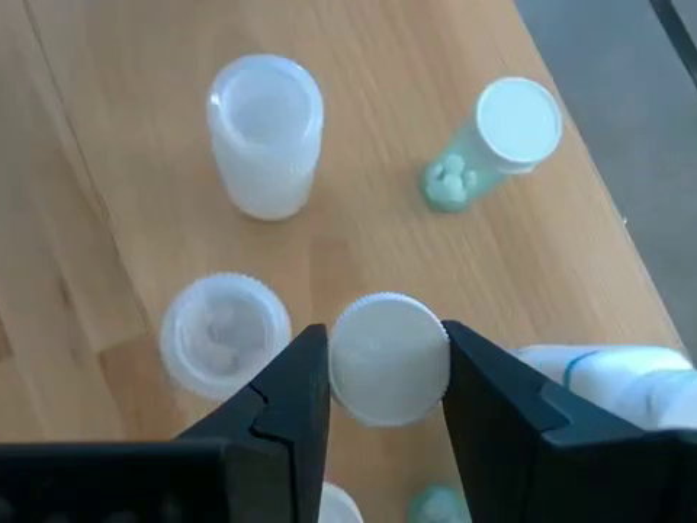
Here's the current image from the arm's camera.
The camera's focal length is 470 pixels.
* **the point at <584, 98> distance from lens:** 1.369 m
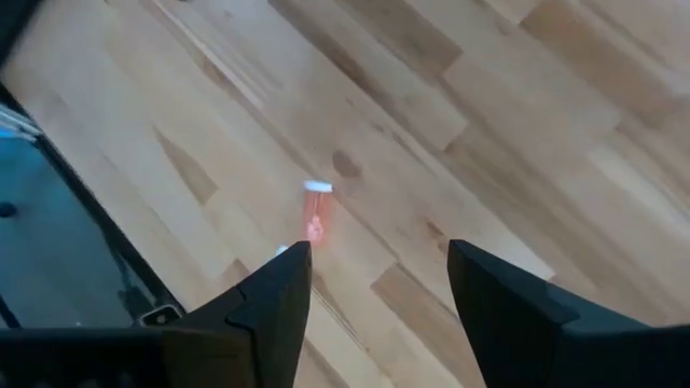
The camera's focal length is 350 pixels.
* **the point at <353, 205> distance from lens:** 0.345 m
